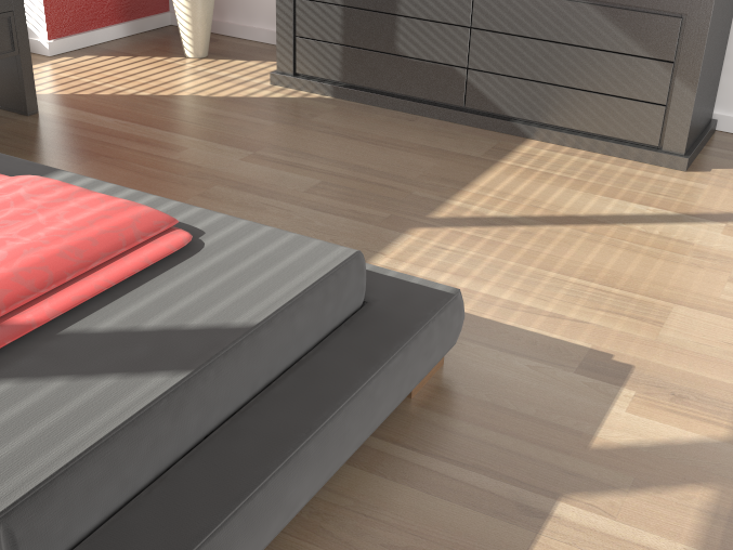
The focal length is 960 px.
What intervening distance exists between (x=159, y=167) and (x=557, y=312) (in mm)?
1447

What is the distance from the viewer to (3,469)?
4.27ft

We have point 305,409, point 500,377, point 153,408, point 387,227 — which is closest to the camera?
point 153,408

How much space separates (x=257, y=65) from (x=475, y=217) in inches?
70.3

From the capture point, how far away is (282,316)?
67.4 inches

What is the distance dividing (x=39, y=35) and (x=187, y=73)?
69 centimetres

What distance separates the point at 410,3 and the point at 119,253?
2132 millimetres

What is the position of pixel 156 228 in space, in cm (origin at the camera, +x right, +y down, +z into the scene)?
(-41, -9, 191)

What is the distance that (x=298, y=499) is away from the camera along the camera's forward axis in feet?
5.19

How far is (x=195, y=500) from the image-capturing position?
4.71ft

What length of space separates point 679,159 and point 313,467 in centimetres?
220

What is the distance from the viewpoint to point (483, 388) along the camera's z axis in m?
2.06

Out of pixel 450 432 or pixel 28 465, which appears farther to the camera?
pixel 450 432

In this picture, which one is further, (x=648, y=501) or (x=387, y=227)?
(x=387, y=227)

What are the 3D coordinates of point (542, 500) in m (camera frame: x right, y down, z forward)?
(0.32, 0.41, 1.73)

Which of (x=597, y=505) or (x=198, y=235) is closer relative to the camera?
(x=597, y=505)

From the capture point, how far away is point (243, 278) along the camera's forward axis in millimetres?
1808

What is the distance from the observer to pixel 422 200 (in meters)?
2.99

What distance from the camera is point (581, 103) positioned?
11.2 ft

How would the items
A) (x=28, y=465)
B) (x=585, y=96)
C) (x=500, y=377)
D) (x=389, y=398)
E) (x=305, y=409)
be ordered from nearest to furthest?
1. (x=28, y=465)
2. (x=305, y=409)
3. (x=389, y=398)
4. (x=500, y=377)
5. (x=585, y=96)

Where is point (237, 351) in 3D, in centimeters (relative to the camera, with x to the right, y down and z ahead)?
(-21, 13, 161)

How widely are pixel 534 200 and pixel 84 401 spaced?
1.89 meters

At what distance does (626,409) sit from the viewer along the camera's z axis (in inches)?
78.7
